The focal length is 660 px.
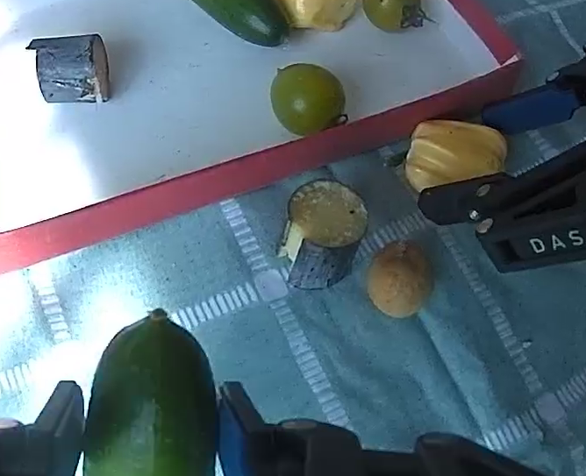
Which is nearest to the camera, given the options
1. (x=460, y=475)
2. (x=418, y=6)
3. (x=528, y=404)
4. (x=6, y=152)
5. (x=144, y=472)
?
(x=460, y=475)

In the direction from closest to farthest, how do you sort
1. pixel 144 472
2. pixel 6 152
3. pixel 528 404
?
pixel 144 472 → pixel 528 404 → pixel 6 152

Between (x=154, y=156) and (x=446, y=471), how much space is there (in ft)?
0.81

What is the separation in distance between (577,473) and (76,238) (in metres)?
0.24

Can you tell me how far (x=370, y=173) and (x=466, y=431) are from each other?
0.13 meters

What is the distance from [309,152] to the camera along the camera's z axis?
0.29m

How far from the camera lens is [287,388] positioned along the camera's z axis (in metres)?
0.26

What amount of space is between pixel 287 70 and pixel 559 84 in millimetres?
130

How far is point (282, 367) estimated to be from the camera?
26.4 centimetres

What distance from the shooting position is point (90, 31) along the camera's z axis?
1.141 feet

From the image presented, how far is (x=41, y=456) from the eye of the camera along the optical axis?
9.3cm

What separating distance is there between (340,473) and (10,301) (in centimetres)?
21.6

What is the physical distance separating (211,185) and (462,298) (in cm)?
12.3

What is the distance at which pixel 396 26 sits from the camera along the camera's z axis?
1.167ft

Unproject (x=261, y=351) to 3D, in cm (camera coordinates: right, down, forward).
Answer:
(-1.2, 4.7, 26.6)

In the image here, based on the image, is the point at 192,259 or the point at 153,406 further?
the point at 192,259

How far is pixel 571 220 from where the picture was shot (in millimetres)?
200

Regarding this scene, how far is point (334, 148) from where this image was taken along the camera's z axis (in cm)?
30.3

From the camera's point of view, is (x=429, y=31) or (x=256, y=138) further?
(x=429, y=31)

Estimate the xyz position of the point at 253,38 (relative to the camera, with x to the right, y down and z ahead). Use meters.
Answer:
(-0.018, -0.106, 0.339)

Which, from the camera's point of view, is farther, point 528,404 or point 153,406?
point 528,404

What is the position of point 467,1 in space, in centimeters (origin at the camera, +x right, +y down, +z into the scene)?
(10.5, -13.3, 35.2)

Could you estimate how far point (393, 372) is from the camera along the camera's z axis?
0.885ft
